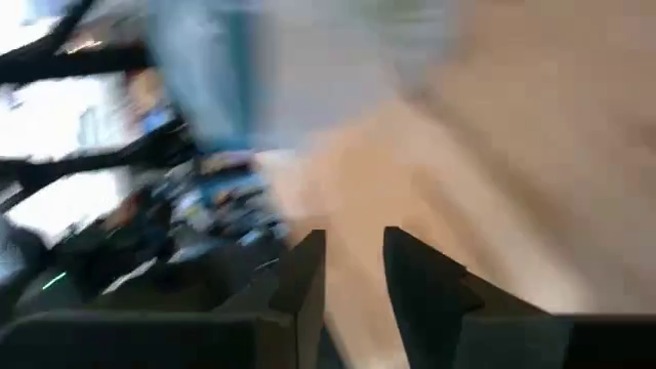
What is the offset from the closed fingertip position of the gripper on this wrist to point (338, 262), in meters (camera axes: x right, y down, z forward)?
(-0.002, 0.042, 0.147)

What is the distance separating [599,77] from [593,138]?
0.015 meters

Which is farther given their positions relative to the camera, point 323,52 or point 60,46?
point 60,46

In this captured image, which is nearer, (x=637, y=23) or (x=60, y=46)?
(x=637, y=23)

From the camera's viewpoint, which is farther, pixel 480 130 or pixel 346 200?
pixel 346 200

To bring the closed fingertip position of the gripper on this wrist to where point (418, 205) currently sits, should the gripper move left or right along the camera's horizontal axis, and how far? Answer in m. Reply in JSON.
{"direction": "right", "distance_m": 0.031}

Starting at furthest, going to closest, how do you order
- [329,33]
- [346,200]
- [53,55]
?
[53,55] > [346,200] > [329,33]

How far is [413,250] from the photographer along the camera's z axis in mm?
83

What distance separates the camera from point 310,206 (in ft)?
0.903

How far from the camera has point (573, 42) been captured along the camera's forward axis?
0.267 ft

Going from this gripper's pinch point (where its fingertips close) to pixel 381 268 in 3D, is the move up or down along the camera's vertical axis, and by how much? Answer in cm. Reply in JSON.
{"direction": "down", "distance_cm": 3.2}

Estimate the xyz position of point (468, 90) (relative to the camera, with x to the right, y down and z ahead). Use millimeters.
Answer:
(48, -31, 112)

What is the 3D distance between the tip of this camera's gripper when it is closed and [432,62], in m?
0.070

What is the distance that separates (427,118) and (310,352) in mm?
98

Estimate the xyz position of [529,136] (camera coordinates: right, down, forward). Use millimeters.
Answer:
(60, -14, 98)

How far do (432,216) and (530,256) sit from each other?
0.044 m

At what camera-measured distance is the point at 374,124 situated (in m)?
0.166

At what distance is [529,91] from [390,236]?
0.188ft

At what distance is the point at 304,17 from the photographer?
195 mm

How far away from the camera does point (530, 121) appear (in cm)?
9.6

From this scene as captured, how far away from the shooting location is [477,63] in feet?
0.347

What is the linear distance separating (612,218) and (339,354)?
0.258 metres

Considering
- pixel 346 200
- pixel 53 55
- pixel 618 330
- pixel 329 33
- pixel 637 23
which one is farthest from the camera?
pixel 53 55

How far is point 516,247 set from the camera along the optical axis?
0.113 meters

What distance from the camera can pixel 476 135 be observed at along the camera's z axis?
0.114 metres

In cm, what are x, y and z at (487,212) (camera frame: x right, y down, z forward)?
(5.7, 1.0, 11.9)

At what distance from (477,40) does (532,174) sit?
0.147ft
